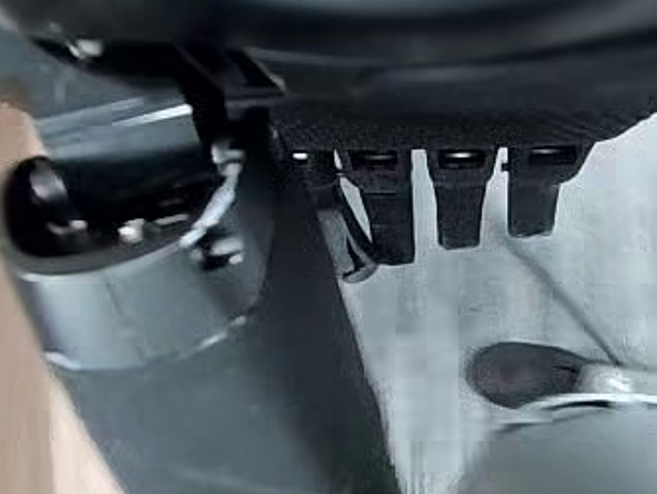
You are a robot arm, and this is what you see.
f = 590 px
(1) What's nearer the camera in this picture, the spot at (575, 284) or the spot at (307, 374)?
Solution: The spot at (307, 374).
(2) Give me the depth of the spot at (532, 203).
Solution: About 12.1 centimeters.
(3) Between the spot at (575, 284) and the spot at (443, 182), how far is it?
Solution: About 49.3 centimeters.
